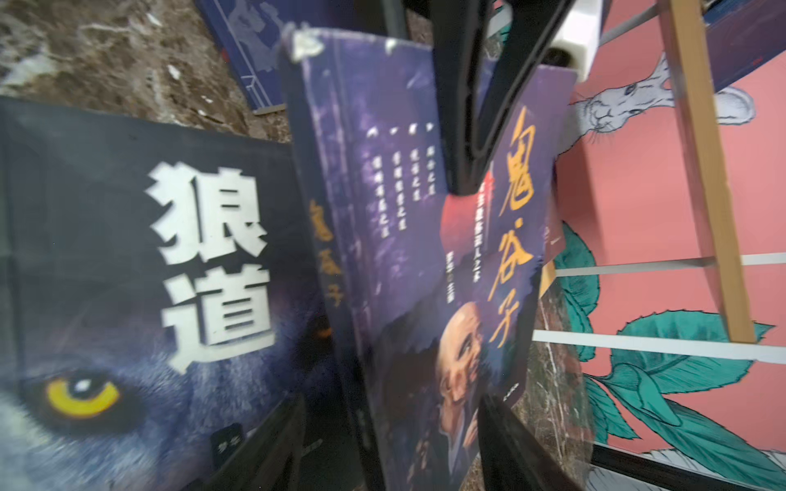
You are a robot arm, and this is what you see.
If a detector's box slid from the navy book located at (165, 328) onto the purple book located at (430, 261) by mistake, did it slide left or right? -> Right
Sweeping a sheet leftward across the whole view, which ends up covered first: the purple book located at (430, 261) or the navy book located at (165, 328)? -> The purple book
